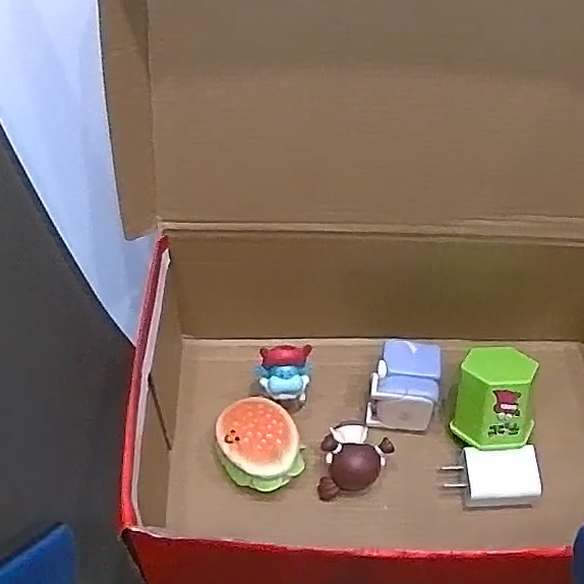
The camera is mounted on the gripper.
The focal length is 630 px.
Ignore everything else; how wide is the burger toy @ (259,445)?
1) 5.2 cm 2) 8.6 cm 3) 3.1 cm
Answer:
1
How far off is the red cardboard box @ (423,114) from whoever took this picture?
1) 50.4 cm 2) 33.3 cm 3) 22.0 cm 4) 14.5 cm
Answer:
2
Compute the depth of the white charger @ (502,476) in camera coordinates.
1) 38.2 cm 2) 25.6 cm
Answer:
1
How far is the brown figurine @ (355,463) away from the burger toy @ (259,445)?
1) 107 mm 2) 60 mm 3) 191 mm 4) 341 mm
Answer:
2
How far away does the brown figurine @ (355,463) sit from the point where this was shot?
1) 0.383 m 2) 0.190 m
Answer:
1
